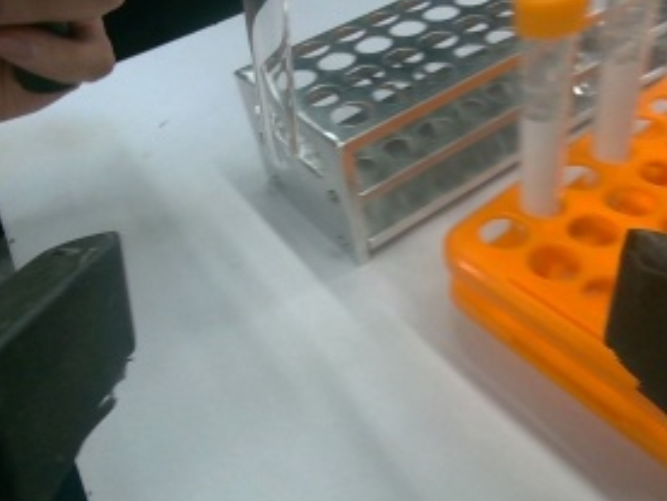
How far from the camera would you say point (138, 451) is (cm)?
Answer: 21.2 centimeters
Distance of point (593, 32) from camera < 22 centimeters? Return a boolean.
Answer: false
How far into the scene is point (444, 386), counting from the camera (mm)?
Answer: 211 millimeters
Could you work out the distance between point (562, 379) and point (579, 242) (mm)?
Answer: 51 millimeters
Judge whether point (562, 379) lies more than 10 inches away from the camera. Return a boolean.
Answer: false
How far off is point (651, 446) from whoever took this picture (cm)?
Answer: 16.5 centimeters
